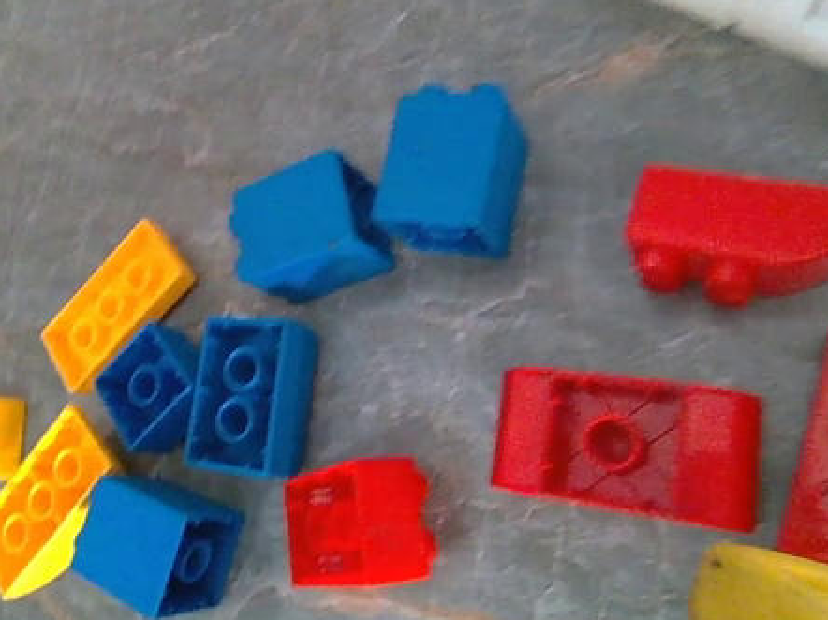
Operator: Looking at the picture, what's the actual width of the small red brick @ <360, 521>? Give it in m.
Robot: Looks like 0.031 metres.
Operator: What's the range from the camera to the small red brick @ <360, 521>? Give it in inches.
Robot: Roughly 7.3 inches from the viewpoint.
